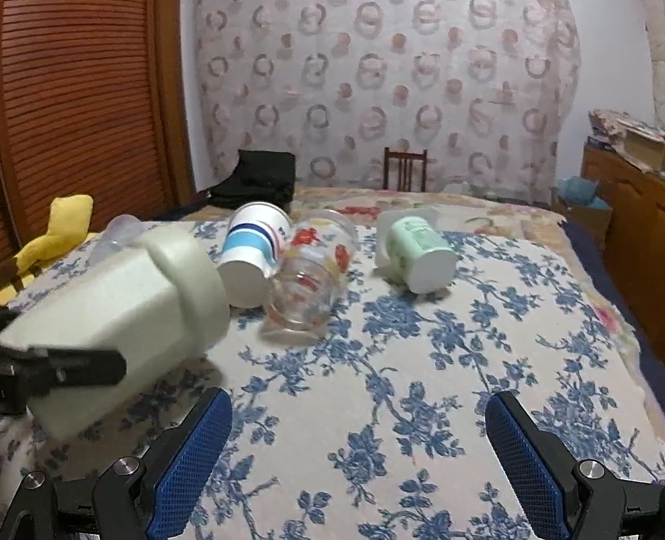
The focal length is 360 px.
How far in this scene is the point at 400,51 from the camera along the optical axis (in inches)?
67.26

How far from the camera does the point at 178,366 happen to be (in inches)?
9.57

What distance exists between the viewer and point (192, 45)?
187.5 centimetres

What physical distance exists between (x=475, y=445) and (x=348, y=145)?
6.671 feet

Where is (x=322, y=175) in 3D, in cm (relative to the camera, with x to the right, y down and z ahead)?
(-6.7, -57.2, 214.9)

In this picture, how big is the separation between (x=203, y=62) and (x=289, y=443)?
2386 millimetres

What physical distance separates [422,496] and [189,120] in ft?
7.938

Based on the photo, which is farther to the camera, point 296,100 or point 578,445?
point 296,100

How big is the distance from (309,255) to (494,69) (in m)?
1.939

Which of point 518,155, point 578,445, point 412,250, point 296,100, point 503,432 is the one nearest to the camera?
point 503,432

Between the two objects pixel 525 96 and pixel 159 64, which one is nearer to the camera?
pixel 159 64

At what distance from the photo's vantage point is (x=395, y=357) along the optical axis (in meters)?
0.243

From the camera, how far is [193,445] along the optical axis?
8.2 centimetres

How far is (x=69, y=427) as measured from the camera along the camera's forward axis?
13.3cm

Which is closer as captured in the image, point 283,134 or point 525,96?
point 525,96

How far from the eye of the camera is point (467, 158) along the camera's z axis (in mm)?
1896

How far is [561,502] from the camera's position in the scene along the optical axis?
5.4 centimetres

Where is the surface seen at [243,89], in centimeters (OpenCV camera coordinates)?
(-55.7, -110.7, 197.9)

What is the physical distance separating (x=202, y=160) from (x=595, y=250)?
2251 millimetres

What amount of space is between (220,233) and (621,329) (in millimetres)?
855

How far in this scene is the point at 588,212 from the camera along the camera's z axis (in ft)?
4.583

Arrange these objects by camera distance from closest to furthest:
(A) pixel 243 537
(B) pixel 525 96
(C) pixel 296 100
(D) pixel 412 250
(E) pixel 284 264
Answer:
1. (A) pixel 243 537
2. (E) pixel 284 264
3. (D) pixel 412 250
4. (B) pixel 525 96
5. (C) pixel 296 100

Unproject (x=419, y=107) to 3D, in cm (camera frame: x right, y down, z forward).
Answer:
(46.9, -91.0, 183.7)
